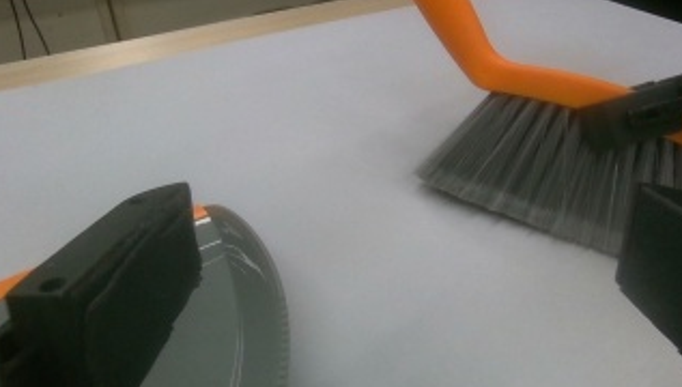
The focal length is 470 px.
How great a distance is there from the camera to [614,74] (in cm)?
38.9

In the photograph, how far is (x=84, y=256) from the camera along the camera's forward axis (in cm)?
6.4

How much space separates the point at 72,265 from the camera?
0.206 feet

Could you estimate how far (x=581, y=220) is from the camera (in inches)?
8.95

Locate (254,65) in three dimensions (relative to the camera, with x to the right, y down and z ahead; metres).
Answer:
(-0.069, -0.103, 0.374)

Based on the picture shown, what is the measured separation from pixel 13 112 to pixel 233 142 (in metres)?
0.149

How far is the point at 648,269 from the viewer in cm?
8.1

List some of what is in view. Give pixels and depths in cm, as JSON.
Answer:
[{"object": "bristles", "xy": [558, 160], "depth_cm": 22.9}]

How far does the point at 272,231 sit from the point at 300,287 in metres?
0.038

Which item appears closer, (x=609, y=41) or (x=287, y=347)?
(x=287, y=347)

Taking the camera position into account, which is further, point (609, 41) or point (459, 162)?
point (609, 41)

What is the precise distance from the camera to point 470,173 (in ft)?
0.818

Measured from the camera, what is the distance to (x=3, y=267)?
0.703 feet

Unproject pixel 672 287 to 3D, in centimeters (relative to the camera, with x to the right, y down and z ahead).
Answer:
(5.5, 1.6, 7.5)

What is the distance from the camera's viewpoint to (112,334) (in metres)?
0.064

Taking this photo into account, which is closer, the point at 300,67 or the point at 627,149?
the point at 627,149

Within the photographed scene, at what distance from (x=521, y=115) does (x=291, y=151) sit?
5.29 inches

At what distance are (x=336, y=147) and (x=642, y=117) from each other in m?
0.165
